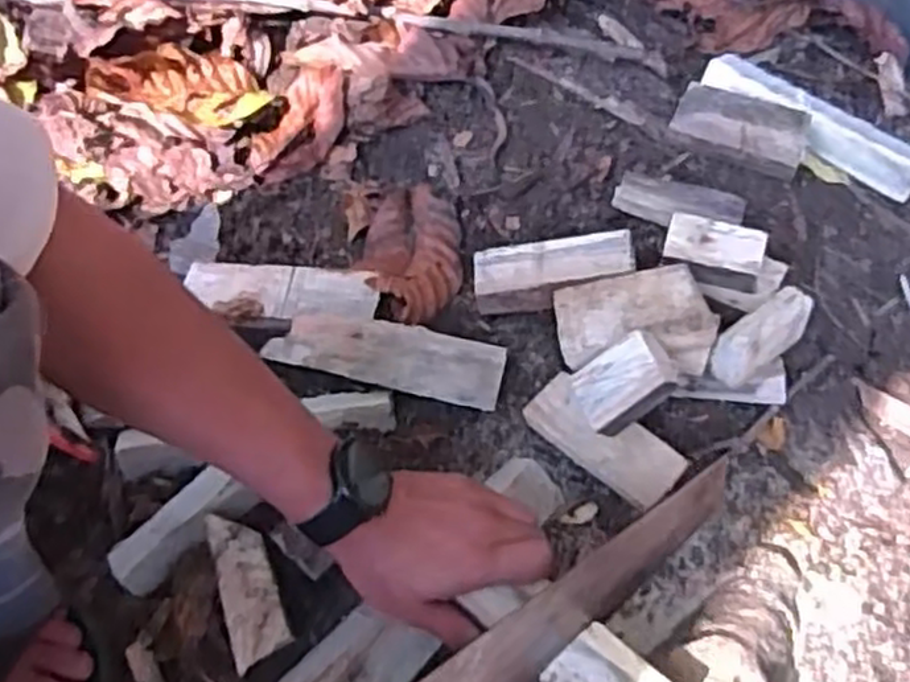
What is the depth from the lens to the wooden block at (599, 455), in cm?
60.7
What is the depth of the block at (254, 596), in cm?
57.0
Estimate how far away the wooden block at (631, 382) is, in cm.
59.3
